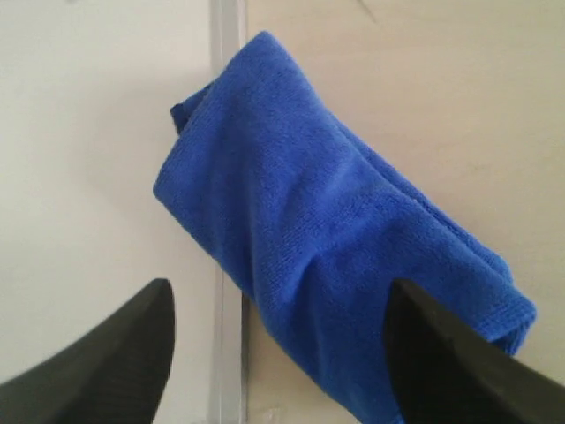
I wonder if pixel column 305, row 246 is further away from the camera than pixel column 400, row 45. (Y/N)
N
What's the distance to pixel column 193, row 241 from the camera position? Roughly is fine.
Around 22 cm.
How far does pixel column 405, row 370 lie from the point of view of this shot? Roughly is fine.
Maybe 8 cm.
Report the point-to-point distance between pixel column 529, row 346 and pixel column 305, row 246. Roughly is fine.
About 10 cm, straight-line.
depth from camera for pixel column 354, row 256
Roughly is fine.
Roughly 16 cm from the viewpoint.
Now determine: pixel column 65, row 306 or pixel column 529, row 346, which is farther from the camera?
Probably pixel column 65, row 306.
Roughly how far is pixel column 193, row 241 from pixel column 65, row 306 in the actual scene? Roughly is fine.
About 8 cm apart.
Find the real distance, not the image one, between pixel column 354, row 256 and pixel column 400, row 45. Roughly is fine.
Close to 10 cm.
